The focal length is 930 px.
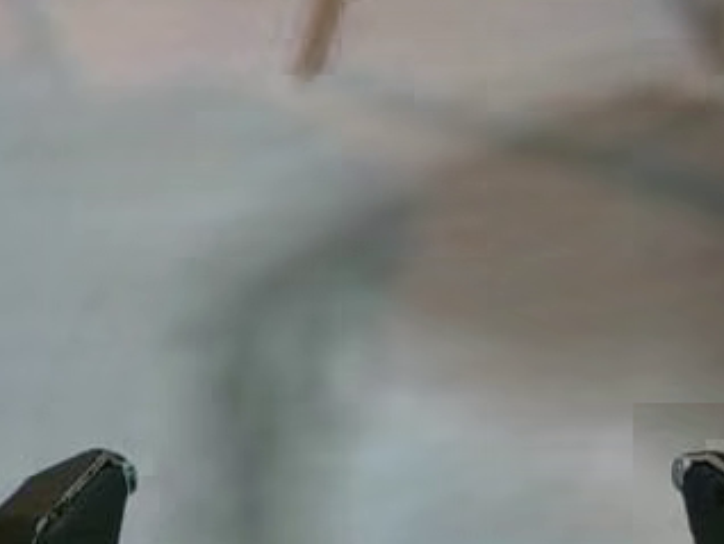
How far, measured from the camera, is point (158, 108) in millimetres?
879

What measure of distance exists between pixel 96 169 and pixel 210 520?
336 millimetres

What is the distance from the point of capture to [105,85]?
88.2 centimetres

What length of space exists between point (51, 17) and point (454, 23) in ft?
1.256

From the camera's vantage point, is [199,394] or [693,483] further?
[199,394]

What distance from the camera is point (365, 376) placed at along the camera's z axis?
0.830m

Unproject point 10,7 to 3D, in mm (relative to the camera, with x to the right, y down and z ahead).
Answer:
(-335, -250, 904)

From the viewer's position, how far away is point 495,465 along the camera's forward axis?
814mm

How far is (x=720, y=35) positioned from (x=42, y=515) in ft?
3.129

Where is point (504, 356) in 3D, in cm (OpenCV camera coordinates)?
(12.8, 7.7, 83.6)

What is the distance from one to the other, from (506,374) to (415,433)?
98 millimetres

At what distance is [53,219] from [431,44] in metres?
0.390

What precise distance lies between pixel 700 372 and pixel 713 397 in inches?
1.00

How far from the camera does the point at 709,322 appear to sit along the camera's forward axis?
848 millimetres

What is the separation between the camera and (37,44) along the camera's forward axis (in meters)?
0.893

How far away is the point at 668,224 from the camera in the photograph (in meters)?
0.869

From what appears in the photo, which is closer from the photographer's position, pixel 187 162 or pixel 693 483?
pixel 693 483

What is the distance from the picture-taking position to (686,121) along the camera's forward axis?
896 millimetres

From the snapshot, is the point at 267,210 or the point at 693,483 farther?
the point at 267,210

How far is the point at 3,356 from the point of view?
0.823m

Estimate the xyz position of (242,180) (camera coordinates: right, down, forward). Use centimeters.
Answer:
(-11.0, -8.3, 86.8)
